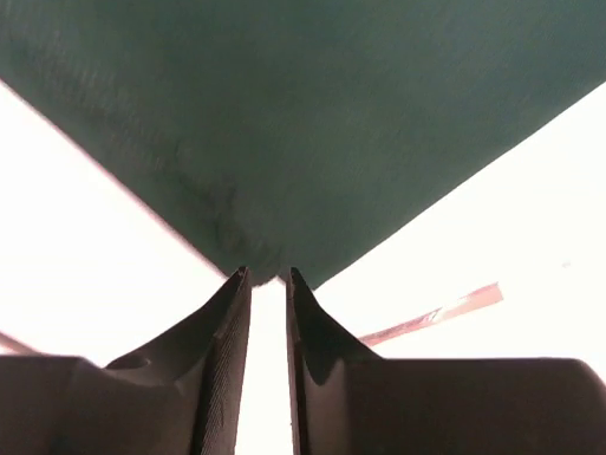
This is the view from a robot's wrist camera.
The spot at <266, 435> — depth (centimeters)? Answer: 36.0 centimeters
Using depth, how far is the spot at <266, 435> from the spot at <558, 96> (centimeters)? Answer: 30.3 centimeters
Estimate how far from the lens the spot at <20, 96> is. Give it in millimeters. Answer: 181 millimeters
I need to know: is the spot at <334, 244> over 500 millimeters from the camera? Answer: Nope
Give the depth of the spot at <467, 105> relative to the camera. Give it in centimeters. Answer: 21.2 centimeters
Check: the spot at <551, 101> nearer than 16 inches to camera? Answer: Yep
